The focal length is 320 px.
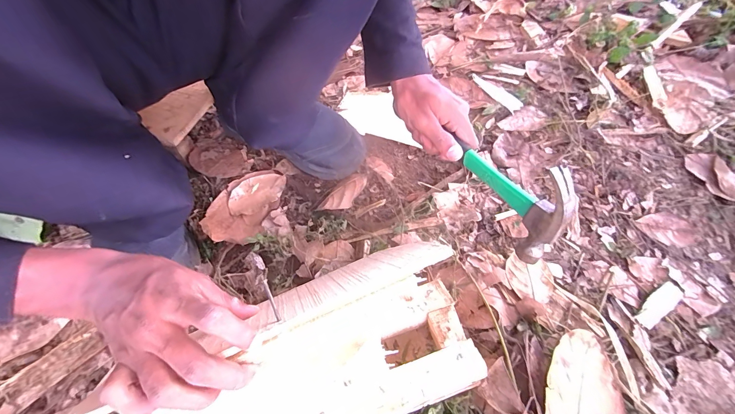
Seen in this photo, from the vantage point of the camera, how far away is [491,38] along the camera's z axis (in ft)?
2.086

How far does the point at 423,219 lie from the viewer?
40.9 cm

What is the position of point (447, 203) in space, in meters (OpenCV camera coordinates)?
(0.104, -0.004, 0.420)

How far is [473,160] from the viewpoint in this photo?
355 millimetres

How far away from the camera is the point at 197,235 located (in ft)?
1.390

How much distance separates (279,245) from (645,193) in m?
0.460

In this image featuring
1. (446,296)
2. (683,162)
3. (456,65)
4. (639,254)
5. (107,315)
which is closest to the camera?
(107,315)

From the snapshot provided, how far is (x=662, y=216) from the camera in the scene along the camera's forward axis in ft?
1.274

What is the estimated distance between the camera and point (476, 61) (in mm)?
593

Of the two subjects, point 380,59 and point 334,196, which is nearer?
point 380,59

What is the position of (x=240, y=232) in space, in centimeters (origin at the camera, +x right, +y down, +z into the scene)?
(-16.6, 3.3, 42.2)

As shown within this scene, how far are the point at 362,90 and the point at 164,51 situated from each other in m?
0.327

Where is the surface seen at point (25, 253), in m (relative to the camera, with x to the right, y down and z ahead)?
(-0.253, 0.034, 0.238)

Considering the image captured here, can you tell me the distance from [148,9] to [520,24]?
0.635 metres

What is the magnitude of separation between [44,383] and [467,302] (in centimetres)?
43.8

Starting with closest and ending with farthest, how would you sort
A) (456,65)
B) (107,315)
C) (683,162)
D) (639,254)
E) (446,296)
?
(107,315) → (446,296) → (639,254) → (683,162) → (456,65)

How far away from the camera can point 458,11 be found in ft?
2.282

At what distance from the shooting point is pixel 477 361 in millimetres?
271

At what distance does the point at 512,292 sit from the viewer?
34.3 centimetres

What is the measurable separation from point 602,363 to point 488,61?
1.619ft

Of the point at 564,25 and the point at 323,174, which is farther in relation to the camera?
the point at 564,25

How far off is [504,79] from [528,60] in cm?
4.7

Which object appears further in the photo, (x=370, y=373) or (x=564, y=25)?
(x=564, y=25)
